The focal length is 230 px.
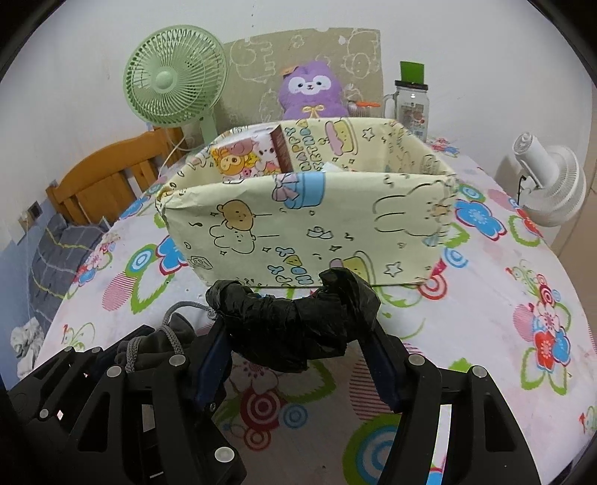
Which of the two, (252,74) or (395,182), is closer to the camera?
(395,182)

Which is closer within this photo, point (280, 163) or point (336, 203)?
point (336, 203)

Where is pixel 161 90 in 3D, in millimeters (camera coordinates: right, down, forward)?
(-241, -294, 275)

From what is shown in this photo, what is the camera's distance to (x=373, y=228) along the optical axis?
0.132 m

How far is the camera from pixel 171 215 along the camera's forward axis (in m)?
0.132

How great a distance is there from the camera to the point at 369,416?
11.1 cm

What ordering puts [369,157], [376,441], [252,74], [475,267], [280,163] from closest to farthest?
[376,441] < [280,163] < [475,267] < [369,157] < [252,74]

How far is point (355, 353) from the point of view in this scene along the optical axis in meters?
0.143

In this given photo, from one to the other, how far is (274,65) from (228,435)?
66.6cm

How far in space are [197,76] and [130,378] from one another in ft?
1.416

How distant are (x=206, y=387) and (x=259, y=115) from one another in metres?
0.623

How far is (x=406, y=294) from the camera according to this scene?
170 mm

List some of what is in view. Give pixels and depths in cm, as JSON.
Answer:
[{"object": "crumpled black plastic bag", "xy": [294, 324], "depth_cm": 9.3}, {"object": "colourful carton", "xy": [246, 157], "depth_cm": 14.6}, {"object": "cream cartoon-print box", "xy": [306, 231], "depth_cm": 14.0}]

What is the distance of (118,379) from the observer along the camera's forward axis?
0.056 m

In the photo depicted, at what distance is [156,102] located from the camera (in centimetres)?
29.4

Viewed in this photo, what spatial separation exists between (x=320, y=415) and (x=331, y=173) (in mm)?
141

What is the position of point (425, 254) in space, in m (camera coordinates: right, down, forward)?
(0.091, -0.001, 0.144)

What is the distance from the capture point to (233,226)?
0.141 meters
